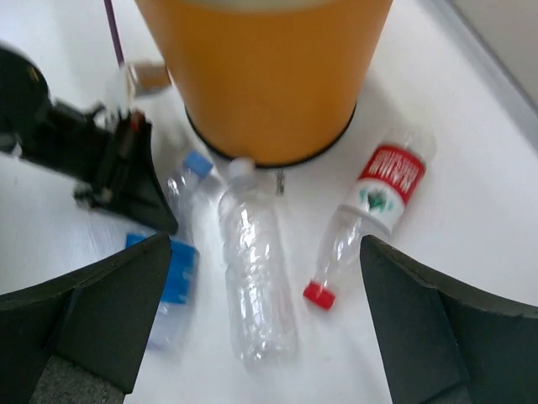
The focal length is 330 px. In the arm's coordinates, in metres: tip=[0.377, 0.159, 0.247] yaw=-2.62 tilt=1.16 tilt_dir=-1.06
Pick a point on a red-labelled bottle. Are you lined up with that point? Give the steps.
Red-labelled bottle: pixel (372, 208)
Going straight down, the gripper lands at: (270, 275)
Gap right in the image ~ 0.106 m
Gap up in the image ~ 0.064 m
Image right, in the arm's axes = (cos(yaw), sin(yaw)) = (cos(-2.62), sin(-2.62)) = (-0.867, -0.498)
Image up, in the arm's axes = (-sin(yaw), cos(yaw)) = (0.498, -0.867)
Move = gap right * image right + gap up * image up = 0.106 * (-0.867, -0.498) + 0.064 * (0.498, -0.867) = (-0.060, -0.108) m
New position = tip + move = (0.377, 0.159) + (-0.060, -0.108) = (0.317, 0.051) m
Distance to move = sqrt((-0.060)**2 + (-0.108)**2) = 0.124 m
Lined up (within 0.02 m)? 0.124 >= 0.02, so no
